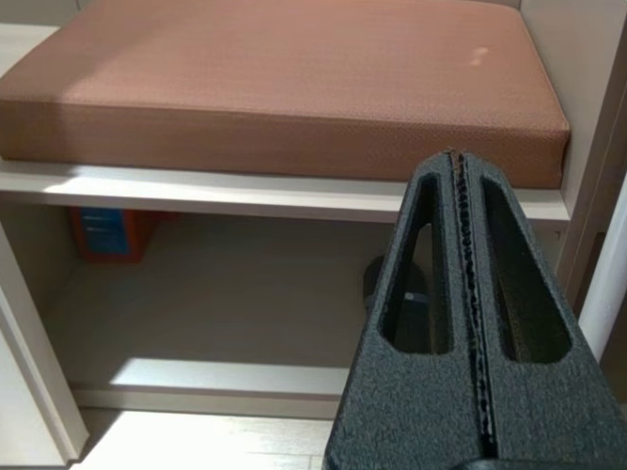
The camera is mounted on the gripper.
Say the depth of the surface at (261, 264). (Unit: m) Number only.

1.124

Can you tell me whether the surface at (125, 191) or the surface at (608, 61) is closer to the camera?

surface at (608, 61)

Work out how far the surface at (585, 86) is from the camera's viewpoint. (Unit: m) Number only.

0.620

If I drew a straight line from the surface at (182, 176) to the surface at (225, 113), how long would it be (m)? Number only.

0.097

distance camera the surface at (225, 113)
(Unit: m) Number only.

0.696

